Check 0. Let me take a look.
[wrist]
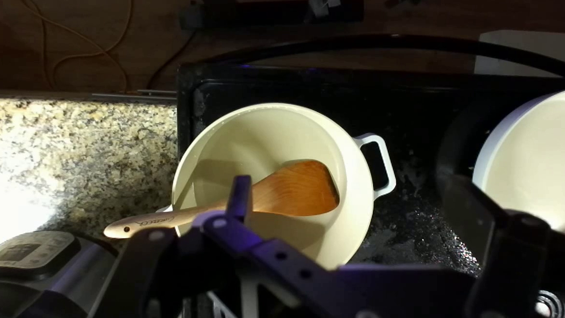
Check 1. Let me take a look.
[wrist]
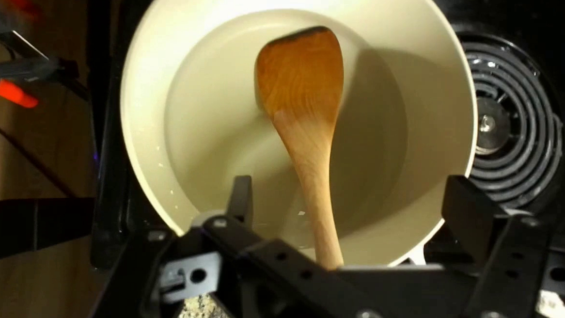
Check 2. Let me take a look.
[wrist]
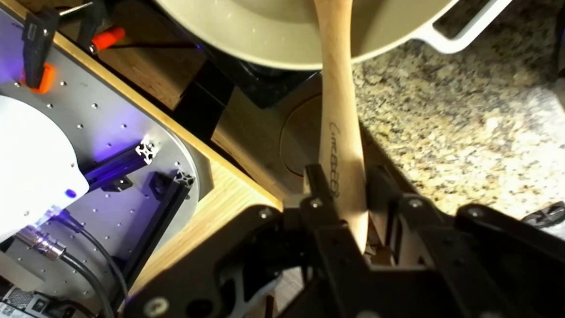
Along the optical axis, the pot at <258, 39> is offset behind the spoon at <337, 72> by 0.102 m.
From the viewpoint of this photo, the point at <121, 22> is 1.276 m away.
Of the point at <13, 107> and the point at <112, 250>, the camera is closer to the point at <13, 107>.
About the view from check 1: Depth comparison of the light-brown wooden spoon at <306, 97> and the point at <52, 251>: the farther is the point at <52, 251>.
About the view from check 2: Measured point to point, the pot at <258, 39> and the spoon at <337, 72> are 0.124 m apart.
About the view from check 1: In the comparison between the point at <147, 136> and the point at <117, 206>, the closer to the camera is the point at <147, 136>.
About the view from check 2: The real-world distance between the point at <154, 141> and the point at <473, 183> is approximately 0.452 m.
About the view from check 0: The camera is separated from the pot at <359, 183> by 0.486 m.
